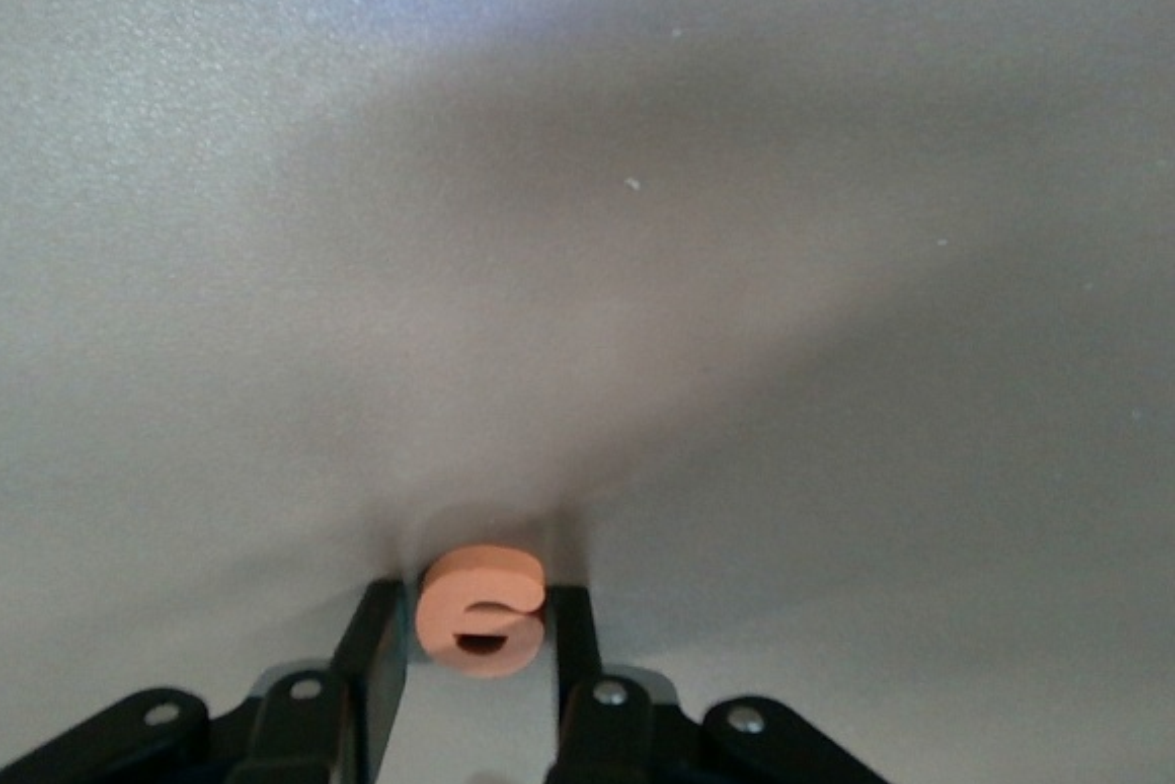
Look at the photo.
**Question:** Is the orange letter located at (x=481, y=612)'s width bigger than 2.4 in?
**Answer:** nope

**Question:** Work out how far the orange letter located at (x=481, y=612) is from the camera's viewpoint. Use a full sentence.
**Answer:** The z-distance from the camera to the orange letter located at (x=481, y=612) is 0.147 m.

